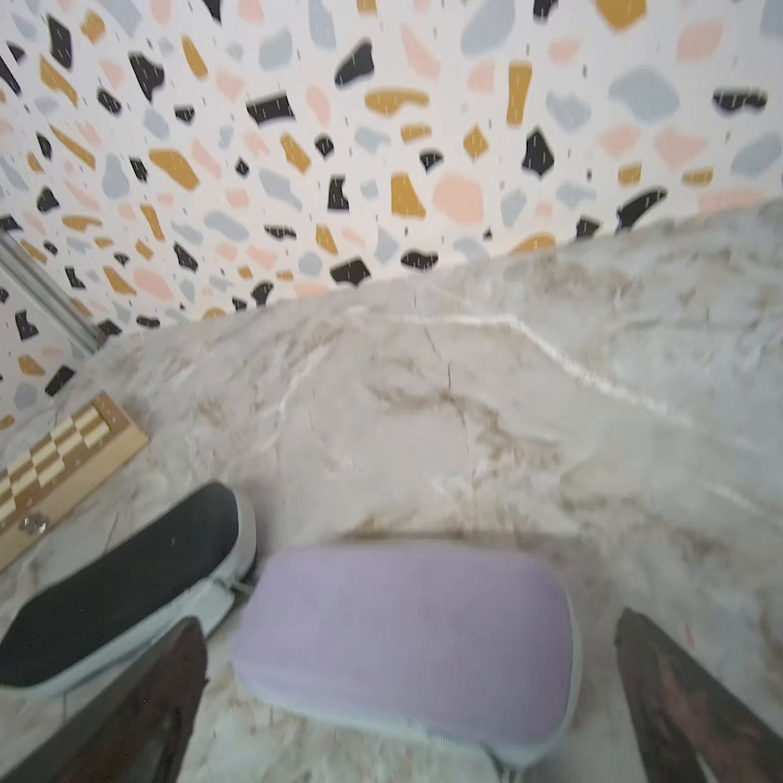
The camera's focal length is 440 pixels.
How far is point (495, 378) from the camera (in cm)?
36.5
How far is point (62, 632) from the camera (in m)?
0.281
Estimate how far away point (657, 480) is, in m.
0.259
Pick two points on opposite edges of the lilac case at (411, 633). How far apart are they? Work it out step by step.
Real size ≈ 17.3 cm
Edges: (253, 594), (580, 676)
Size in the image = √((580 - 253)² + (676 - 594)²) = 337 px
